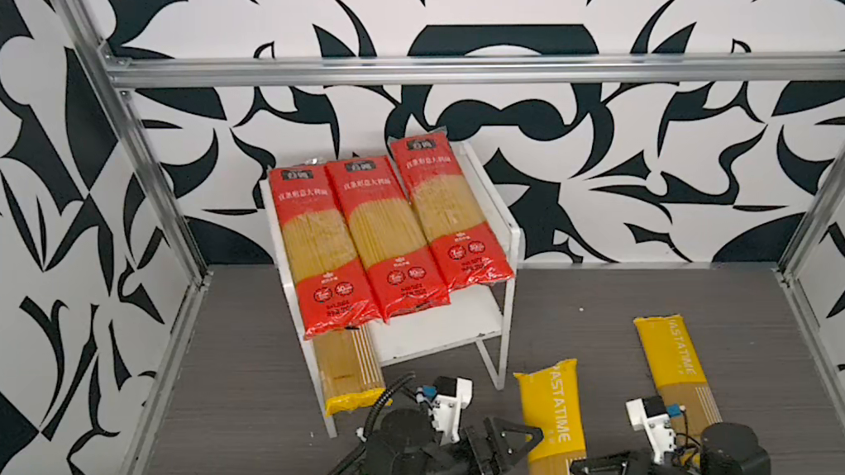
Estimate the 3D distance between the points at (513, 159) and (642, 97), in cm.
23.7
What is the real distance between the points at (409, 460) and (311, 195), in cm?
37.8
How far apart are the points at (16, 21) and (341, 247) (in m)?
0.516
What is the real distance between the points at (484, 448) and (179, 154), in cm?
77.2
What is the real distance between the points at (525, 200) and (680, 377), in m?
0.425
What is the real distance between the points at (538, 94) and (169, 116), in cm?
60.4
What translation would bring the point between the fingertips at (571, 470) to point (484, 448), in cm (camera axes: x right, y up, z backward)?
-11.2, 3.8, 5.9
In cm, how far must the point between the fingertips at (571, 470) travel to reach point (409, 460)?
23.5
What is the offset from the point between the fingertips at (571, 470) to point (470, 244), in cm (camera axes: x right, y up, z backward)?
-12.8, 28.1, 3.1
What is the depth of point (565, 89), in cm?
101.7
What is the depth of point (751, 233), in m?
1.235
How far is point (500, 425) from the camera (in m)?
0.747
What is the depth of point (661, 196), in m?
1.181
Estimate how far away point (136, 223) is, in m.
1.079
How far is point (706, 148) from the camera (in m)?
1.089
